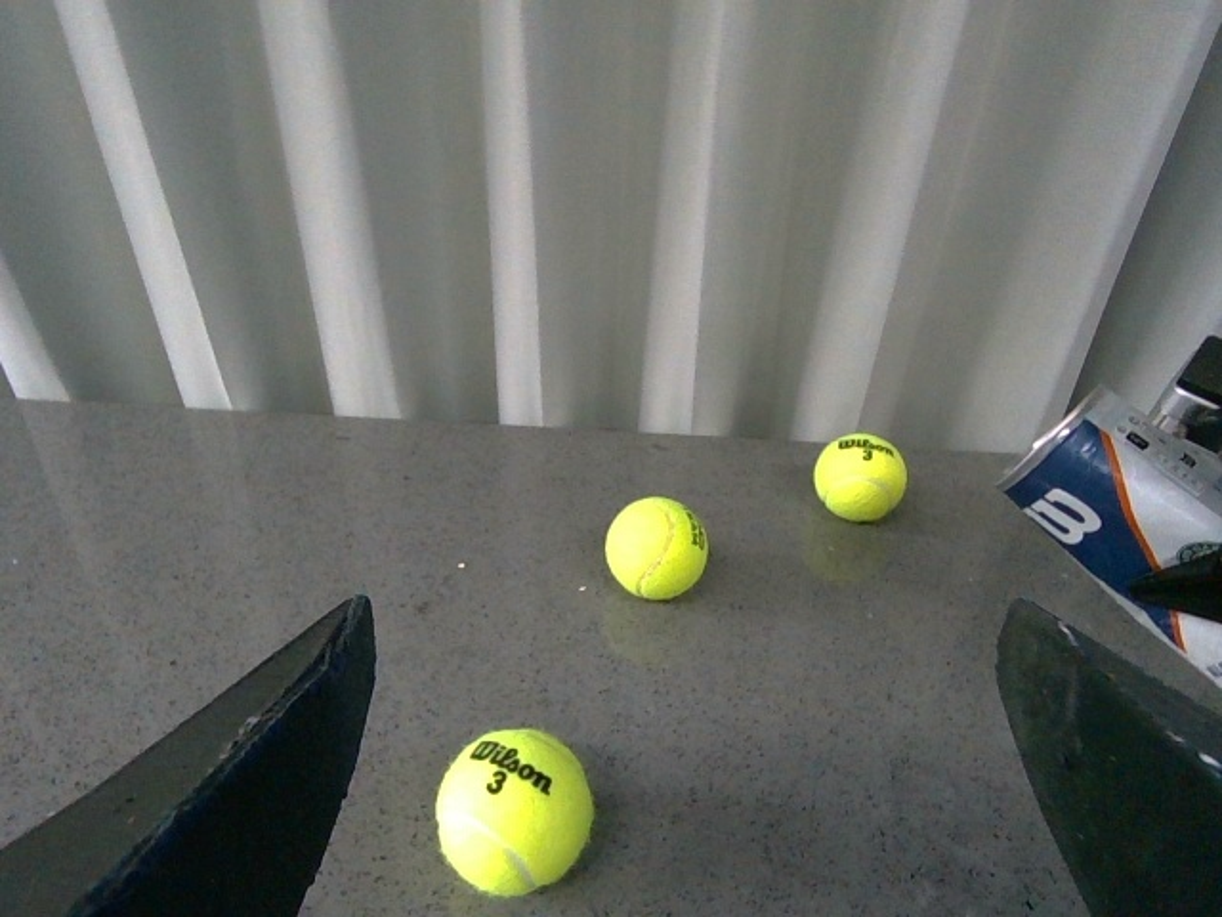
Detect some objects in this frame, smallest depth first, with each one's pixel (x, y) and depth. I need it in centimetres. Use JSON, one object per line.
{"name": "yellow tennis ball", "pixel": [514, 810], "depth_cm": 30.9}
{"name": "yellow tennis ball", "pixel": [655, 547], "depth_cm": 47.5}
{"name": "yellow tennis ball", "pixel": [860, 476], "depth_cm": 56.6}

